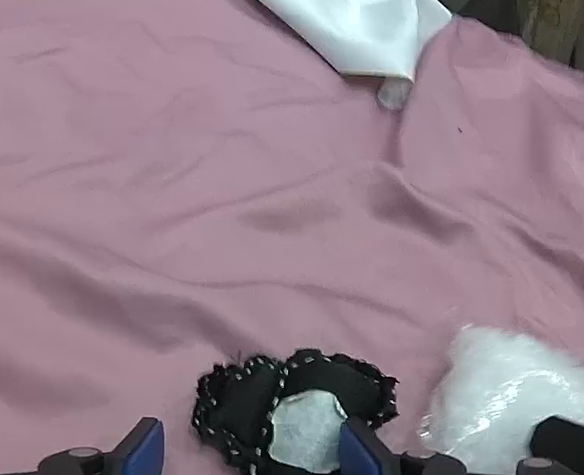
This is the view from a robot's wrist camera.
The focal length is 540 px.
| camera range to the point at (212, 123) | 27 centimeters. |
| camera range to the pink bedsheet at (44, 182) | 22 centimeters. |
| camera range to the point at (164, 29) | 32 centimeters. |
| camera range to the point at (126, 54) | 29 centimeters. |
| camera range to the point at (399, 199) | 26 centimeters. |
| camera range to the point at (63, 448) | 15 centimeters. |
